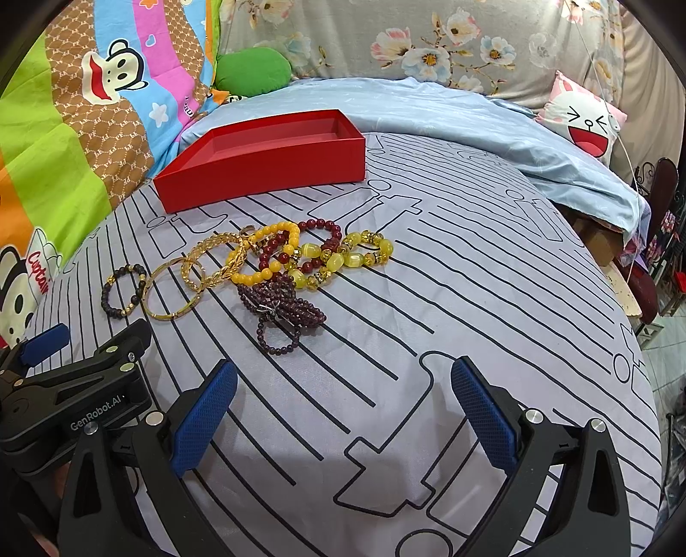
| depth to point [408, 342] | 6 inches |
| point [172, 278] vs point [415, 467] farther | Point [172, 278] |
| d_depth(point [203, 137], point [440, 305]) | 7 inches |
| straight-line distance point [203, 137] to point [172, 278] | 12 inches |
| depth of point [150, 288] | 7 inches |
| point [565, 293] depth | 6 inches |
